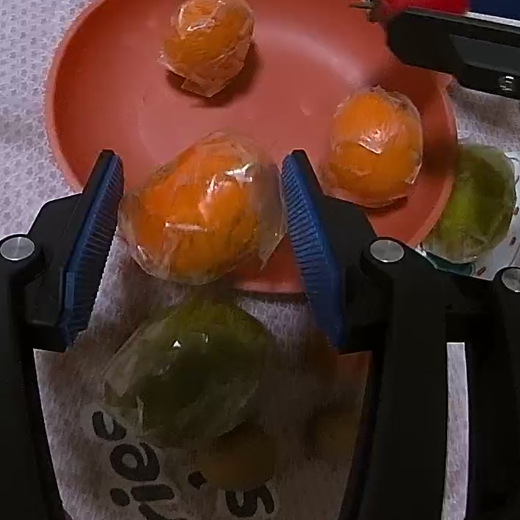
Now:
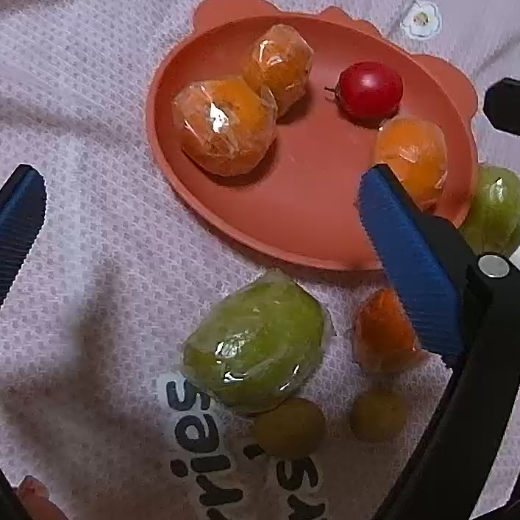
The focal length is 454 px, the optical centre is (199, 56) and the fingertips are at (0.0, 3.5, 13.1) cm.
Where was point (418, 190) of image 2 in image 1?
[382, 183]
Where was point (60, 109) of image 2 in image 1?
out of view
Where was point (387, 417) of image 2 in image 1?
[344, 435]
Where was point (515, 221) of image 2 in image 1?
[501, 212]
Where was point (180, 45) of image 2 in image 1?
[89, 9]
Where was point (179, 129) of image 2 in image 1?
[84, 116]
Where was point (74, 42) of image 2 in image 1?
out of view
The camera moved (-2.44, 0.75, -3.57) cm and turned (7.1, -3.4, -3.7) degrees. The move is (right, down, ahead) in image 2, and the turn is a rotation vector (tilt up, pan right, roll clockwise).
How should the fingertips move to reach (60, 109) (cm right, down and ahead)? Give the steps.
Same point in image 1: out of view, so can't triangulate
Depth ≈ 18.8 cm
Right of the camera ≈ -6.0 cm
Down from the camera ≈ 2.3 cm
From the fingertips = (right, down, depth) − fingertips = (-6.0, 2.3, 18.8) − (0.0, 3.5, 13.1) = (-6.0, -1.2, 5.7) cm
Would closing now pinch that exact spot? no
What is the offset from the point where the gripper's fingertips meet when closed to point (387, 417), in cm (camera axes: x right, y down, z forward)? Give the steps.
Same point in image 1: (344, 435)
Lens distortion: too large to triangulate
Depth ≈ 12.2 cm
Right of the camera ≈ 7.3 cm
Down from the camera ≈ 14.0 cm
From the fingertips = (right, down, depth) − fingertips = (7.3, 14.0, 12.2) − (0.0, 3.5, 13.1) = (7.3, 10.5, -0.9) cm
Would closing now pinch that exact spot? no
